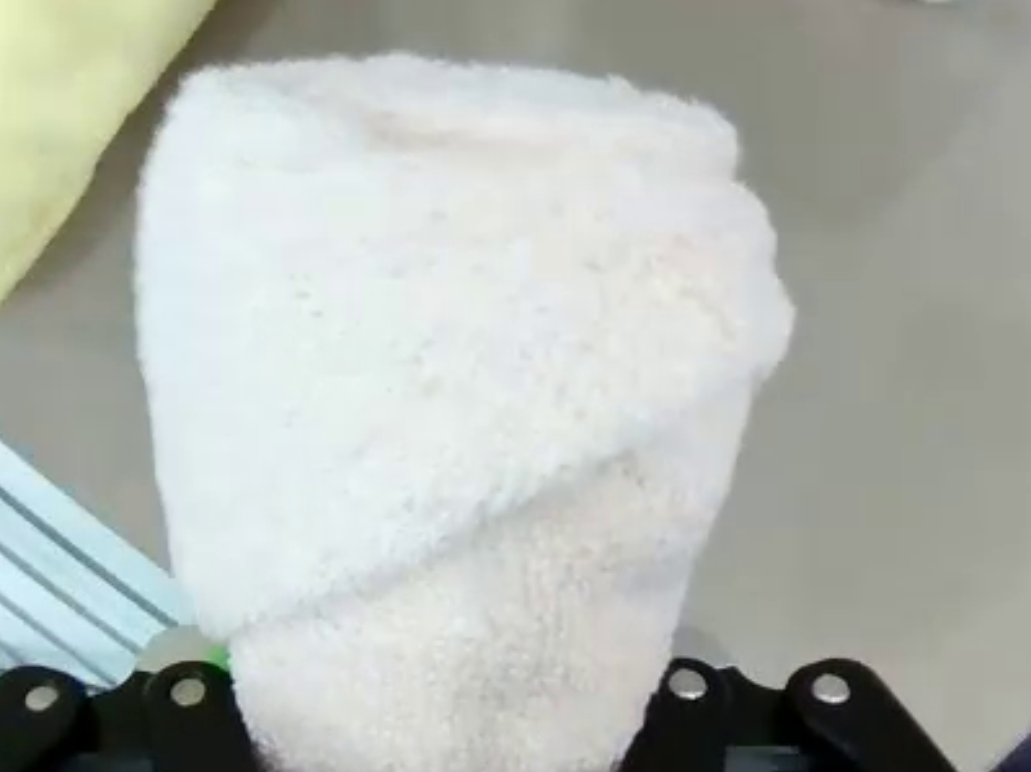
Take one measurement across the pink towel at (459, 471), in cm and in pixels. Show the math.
Actual span ≈ 6.3 cm
Endpoints: (156, 471), (732, 471)
Span in the image = 732 − 156 = 576 px
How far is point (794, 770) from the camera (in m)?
0.100
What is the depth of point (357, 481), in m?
0.086
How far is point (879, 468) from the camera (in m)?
0.314
